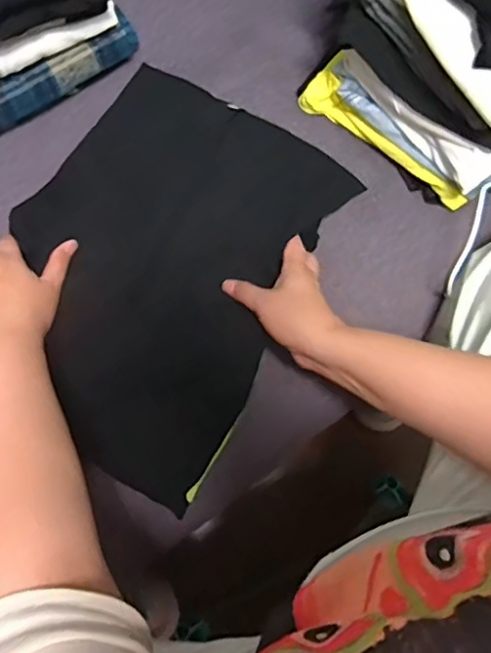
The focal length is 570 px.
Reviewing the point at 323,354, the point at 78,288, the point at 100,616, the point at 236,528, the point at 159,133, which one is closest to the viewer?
the point at 100,616

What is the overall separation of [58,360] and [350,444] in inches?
22.23

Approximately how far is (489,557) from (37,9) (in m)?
0.563

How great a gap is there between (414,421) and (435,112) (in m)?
0.305

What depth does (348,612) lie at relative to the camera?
389 mm

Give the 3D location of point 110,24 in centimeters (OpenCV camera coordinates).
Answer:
(-15.6, -35.1, 61.6)

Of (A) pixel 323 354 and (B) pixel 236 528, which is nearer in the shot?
(A) pixel 323 354

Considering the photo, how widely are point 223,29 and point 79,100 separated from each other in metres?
0.216

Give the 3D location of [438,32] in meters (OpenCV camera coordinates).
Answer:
(0.168, -0.262, 0.507)

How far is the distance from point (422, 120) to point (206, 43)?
30.6cm

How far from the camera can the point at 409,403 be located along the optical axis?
0.475 meters

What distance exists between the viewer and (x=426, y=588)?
0.344m

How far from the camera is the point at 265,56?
2.356 feet

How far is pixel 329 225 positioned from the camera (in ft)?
2.077

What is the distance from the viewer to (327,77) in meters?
0.652

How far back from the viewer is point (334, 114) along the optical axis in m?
0.669

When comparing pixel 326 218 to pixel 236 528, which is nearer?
pixel 326 218

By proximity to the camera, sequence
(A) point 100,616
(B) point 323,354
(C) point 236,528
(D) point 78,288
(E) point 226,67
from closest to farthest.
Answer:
1. (A) point 100,616
2. (B) point 323,354
3. (D) point 78,288
4. (E) point 226,67
5. (C) point 236,528

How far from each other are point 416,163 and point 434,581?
17.47 inches

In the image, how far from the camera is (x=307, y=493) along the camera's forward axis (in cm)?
94.2

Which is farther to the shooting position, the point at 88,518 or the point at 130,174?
the point at 130,174

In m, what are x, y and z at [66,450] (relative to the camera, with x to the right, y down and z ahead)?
(-0.129, 0.087, 0.405)

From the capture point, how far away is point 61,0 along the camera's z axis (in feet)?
1.699
